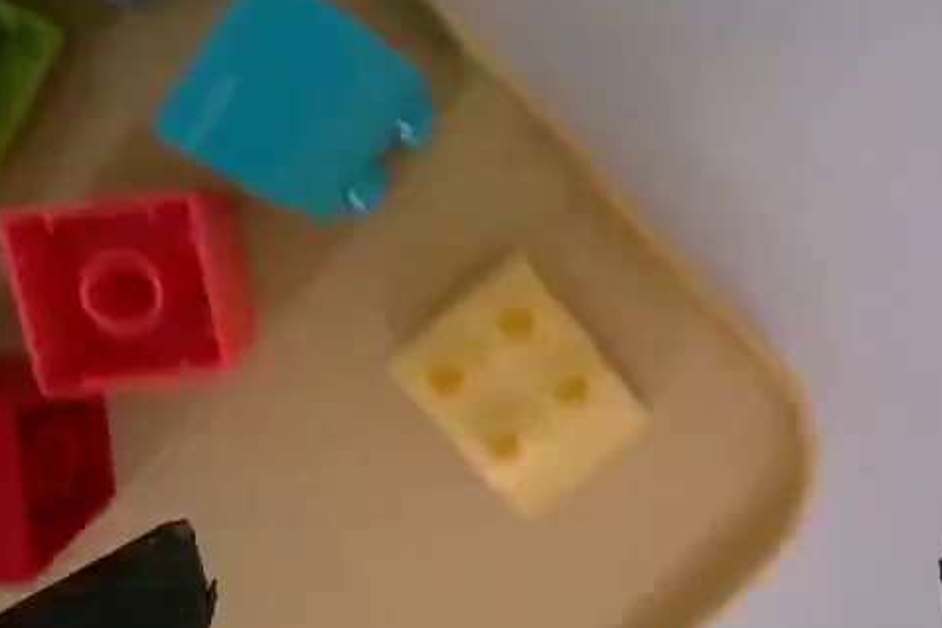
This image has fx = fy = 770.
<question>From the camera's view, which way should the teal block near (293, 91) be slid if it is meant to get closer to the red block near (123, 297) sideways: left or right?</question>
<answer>left</answer>
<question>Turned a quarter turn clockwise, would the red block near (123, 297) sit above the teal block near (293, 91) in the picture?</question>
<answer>yes</answer>
